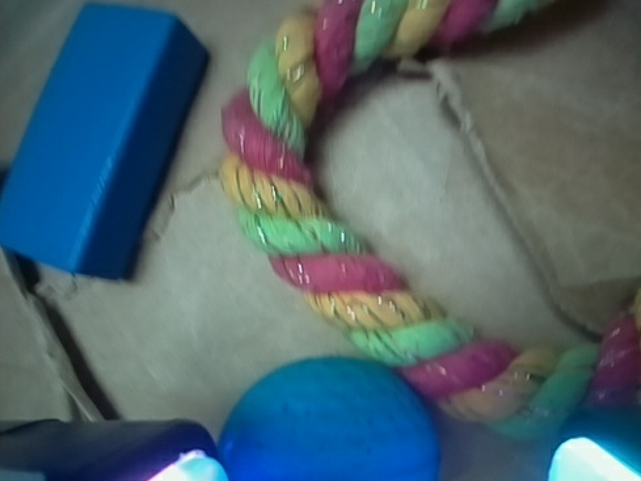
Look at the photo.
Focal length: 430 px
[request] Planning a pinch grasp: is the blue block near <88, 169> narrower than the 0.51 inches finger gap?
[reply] no
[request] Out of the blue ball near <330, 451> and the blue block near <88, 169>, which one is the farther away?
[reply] blue block
